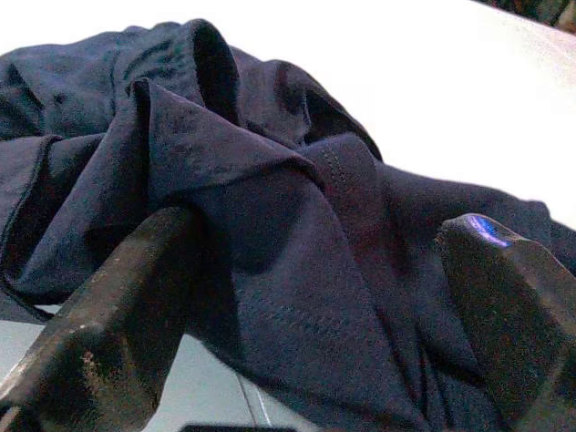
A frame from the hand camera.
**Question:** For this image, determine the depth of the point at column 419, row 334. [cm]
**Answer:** Approximately 10.2 centimeters

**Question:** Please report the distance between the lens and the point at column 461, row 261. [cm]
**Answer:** Approximately 8.9 centimeters

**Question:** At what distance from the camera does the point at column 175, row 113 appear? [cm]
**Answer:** Approximately 9.5 centimeters

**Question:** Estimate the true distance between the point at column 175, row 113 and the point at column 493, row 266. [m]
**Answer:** Approximately 0.083 meters

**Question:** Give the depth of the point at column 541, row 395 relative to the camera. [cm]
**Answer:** Approximately 6.5 centimeters

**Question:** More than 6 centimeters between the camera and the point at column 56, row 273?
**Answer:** Yes

